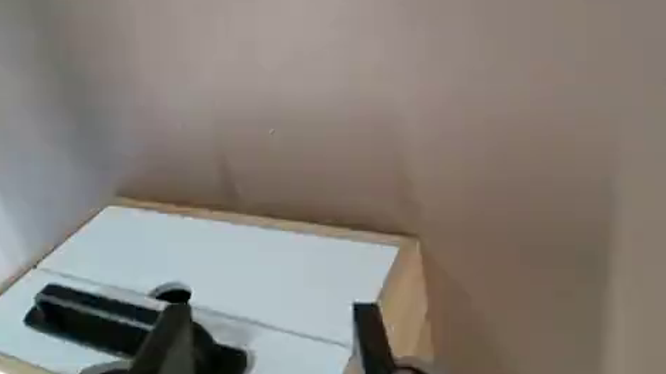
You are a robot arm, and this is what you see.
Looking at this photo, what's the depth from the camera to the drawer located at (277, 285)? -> 41.9 centimetres.
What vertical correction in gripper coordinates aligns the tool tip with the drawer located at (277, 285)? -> 9.3 centimetres down.
